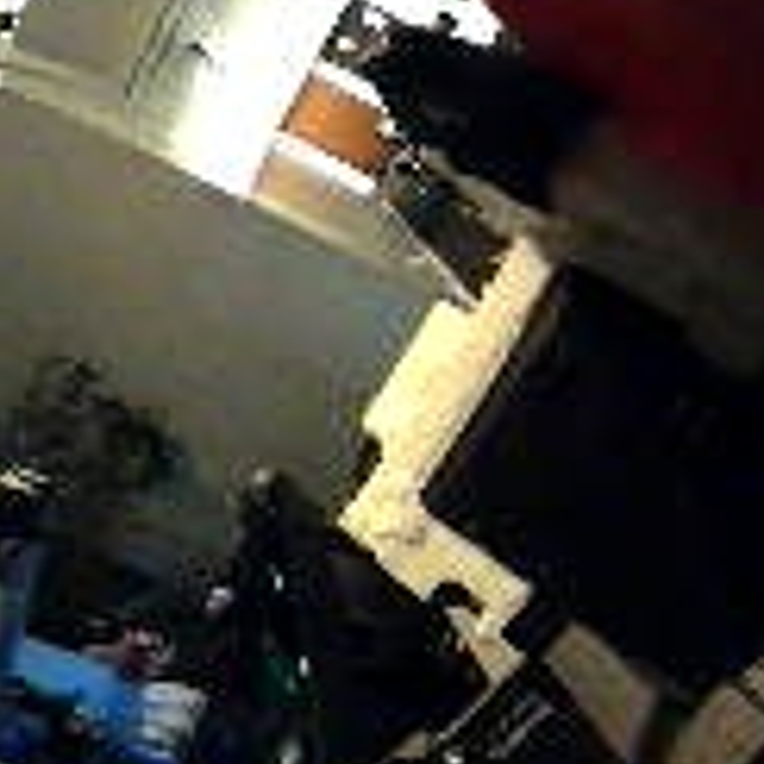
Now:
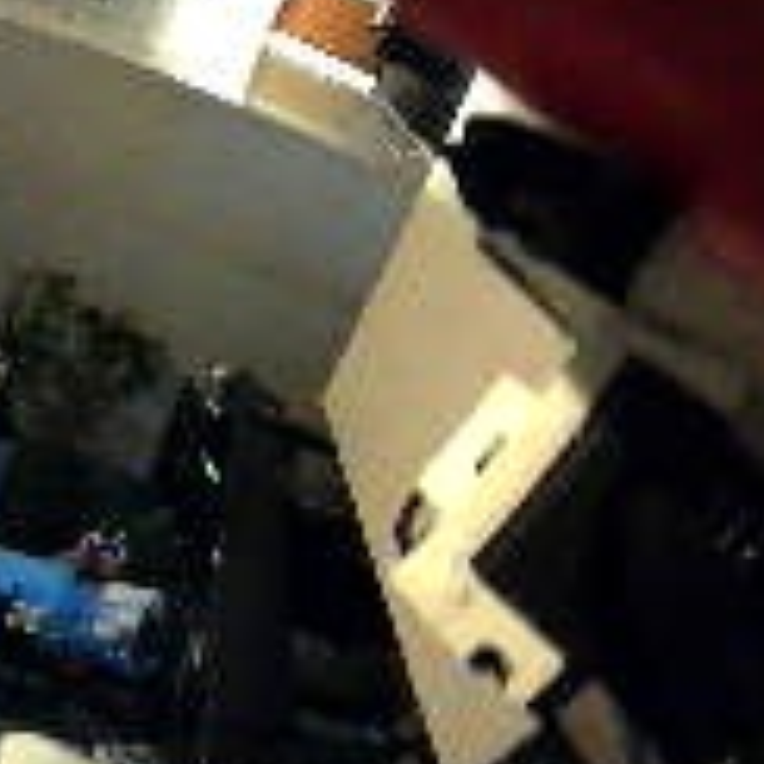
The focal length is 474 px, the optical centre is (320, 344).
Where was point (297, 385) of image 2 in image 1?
[323, 487]
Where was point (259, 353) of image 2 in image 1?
[279, 453]
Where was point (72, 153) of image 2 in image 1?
[102, 244]
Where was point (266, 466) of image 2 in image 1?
[320, 570]
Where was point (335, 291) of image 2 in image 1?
[344, 390]
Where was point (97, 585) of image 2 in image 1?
[137, 685]
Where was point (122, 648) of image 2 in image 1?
[169, 750]
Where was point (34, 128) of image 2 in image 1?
[66, 215]
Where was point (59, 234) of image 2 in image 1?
[82, 322]
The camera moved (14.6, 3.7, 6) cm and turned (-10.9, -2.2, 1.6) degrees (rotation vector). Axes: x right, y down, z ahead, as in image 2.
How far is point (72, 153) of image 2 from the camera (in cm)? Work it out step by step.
Match in image 1: (102, 244)
Lens distortion: too large to triangulate
Depth by eye ≈ 164.7 cm
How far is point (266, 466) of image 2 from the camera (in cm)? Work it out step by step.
Match in image 1: (320, 570)
Lens distortion: too large to triangulate
Depth by eye ≈ 87.8 cm
